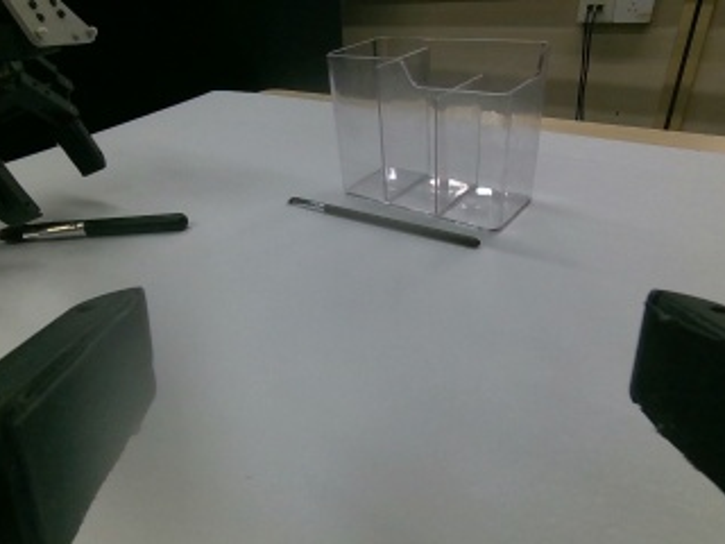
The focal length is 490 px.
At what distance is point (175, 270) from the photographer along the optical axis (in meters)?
0.304

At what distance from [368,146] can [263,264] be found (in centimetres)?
10.9

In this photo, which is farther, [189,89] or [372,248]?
[189,89]

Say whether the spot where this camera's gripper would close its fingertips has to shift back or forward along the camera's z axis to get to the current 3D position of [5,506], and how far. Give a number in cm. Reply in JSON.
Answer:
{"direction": "back", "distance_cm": 5.8}

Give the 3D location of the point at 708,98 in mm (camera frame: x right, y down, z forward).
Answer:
(870, -437, 1260)

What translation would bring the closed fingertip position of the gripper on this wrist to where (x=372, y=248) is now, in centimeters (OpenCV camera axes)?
(0.1, -2.1, 19.5)

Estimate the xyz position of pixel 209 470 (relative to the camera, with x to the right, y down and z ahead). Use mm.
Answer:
(-58, 75, 184)

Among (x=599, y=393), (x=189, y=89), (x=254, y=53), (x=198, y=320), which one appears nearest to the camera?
(x=599, y=393)

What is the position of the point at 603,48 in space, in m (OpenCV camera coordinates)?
(0.639, -0.593, 1.318)

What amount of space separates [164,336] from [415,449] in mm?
144

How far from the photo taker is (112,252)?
1.085 feet

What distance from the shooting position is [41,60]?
1.119 feet

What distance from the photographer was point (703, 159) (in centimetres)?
36.8

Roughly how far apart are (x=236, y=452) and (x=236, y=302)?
9.9 centimetres

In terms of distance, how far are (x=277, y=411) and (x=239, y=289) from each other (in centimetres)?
9.8

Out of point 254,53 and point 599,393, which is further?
point 254,53

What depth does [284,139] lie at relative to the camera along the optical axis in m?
0.494

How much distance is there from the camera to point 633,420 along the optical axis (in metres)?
0.188

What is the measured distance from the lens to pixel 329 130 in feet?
1.653

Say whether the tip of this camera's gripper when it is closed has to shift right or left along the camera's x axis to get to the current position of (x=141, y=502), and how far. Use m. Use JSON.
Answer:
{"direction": "left", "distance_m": 0.085}

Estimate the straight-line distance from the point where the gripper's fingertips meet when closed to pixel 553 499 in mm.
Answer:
105

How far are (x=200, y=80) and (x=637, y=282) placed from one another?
100.3cm

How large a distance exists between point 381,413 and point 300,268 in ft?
0.395

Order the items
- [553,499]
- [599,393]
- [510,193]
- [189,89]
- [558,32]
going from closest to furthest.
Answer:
[553,499]
[599,393]
[510,193]
[189,89]
[558,32]

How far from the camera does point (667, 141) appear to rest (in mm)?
454

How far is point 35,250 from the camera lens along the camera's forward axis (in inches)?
13.46
